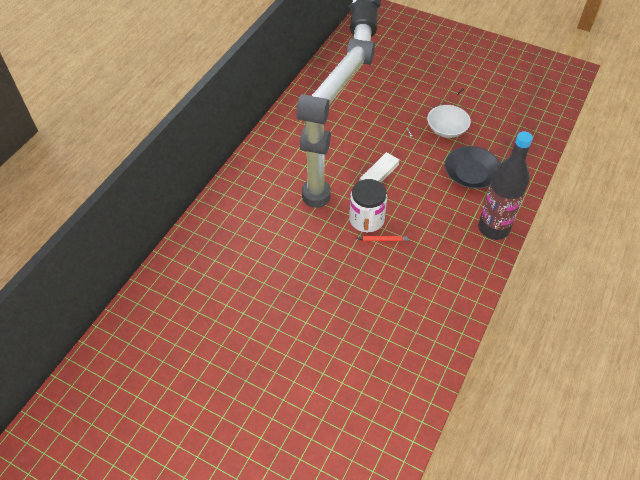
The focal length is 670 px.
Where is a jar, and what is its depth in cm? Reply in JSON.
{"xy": [368, 205], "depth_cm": 149.6}
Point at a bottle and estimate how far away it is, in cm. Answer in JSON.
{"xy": [506, 191], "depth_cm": 142.6}
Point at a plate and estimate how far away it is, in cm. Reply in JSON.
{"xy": [471, 166], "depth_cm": 169.4}
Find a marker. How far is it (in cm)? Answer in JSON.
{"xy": [383, 238], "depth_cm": 155.5}
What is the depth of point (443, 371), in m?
1.370
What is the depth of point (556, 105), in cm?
182.9
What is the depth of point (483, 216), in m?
1.539
